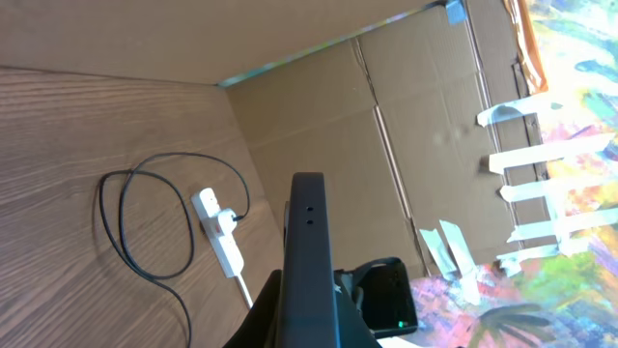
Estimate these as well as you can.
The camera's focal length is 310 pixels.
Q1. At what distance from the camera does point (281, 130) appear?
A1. I'd estimate 101.1cm.

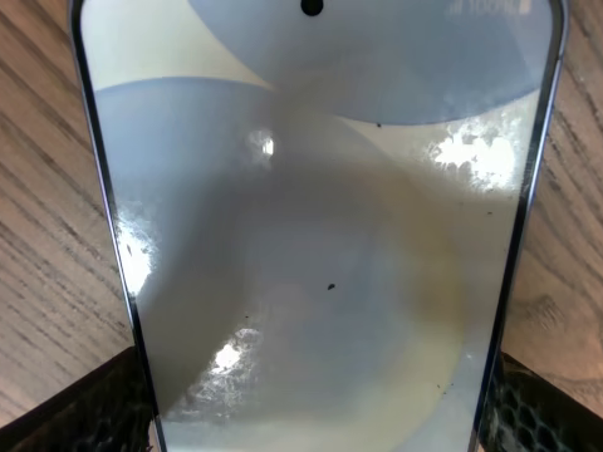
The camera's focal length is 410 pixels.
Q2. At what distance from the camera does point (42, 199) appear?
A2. I'd estimate 9.0cm.

